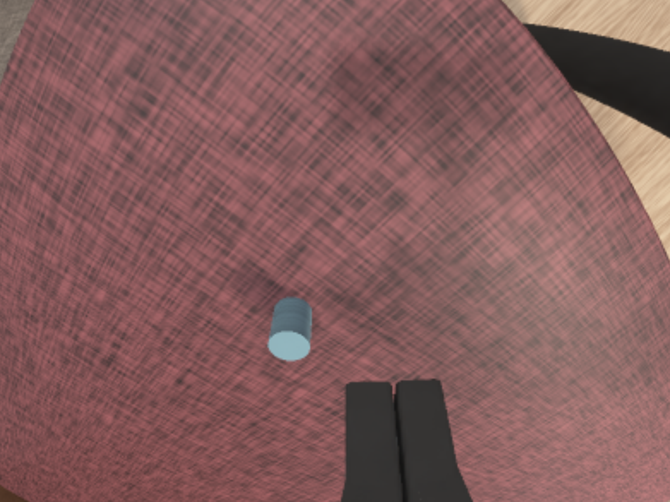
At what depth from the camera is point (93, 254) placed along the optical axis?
0.658 feet

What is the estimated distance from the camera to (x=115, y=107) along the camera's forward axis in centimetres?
15.9

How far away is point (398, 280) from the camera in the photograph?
208 mm

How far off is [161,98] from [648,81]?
41.9cm

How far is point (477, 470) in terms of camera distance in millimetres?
323

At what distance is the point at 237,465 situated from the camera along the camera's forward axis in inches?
12.34

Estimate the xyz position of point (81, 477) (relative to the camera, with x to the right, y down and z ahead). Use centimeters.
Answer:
(-28.6, 25.0, 35.9)

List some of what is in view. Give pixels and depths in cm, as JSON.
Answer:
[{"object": "cylinder", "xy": [290, 329], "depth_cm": 19.3}]

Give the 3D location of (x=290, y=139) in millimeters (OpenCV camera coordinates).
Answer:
(-19, -47, 170)

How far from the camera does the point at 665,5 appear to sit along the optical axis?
0.611 meters

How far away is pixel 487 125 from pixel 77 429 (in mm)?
387

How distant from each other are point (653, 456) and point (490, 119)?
47.4cm

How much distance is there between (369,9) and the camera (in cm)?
14.1

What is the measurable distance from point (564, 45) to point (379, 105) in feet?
1.555

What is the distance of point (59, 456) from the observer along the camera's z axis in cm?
33.6
